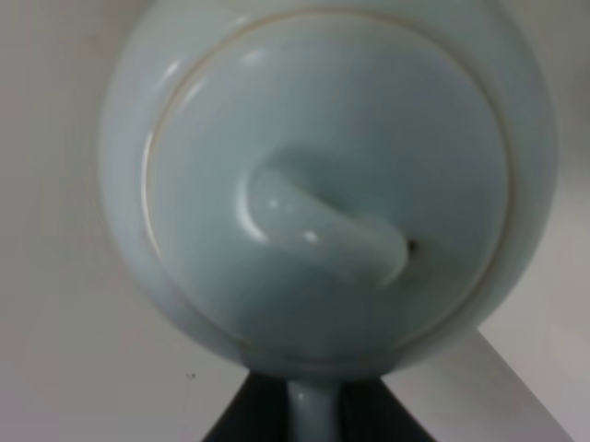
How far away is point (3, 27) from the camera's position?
0.210 m

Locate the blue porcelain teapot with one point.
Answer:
(323, 184)
